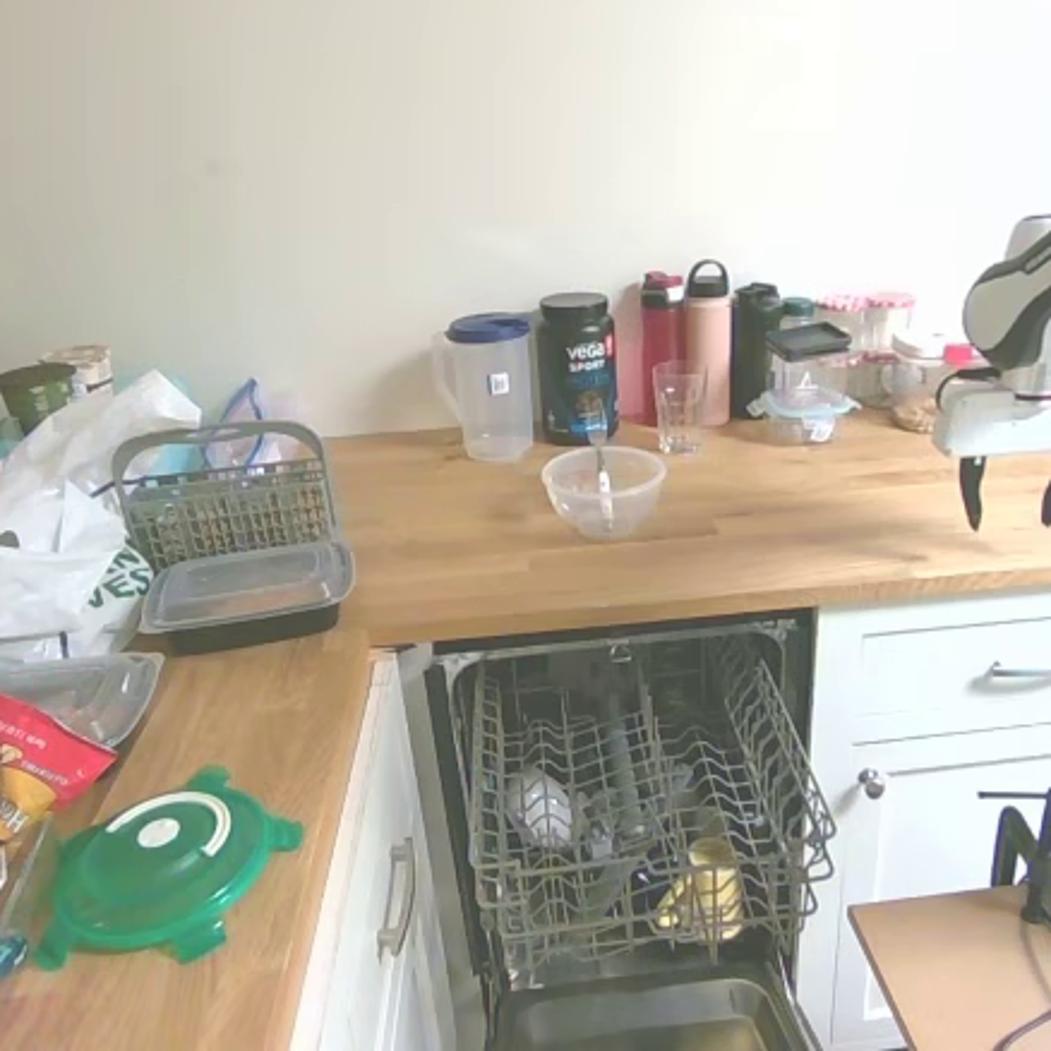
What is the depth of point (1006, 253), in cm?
98.0
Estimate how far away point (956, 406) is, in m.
1.01
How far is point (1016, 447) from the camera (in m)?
1.04
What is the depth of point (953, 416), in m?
1.02
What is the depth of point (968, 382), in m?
1.02
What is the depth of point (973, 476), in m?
1.05
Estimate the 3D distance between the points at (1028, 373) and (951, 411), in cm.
8.3
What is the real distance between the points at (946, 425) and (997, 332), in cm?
17.0
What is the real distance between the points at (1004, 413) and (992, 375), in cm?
4.4
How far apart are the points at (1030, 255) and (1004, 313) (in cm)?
5.5
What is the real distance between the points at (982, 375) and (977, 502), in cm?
14.7
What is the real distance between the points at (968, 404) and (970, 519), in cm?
14.9
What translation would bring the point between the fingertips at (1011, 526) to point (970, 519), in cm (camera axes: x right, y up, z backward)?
-5.0, 0.9, 0.7
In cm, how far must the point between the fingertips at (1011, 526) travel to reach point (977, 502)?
6.4
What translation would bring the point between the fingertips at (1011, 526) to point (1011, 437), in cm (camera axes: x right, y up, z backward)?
-2.8, 10.0, 6.1
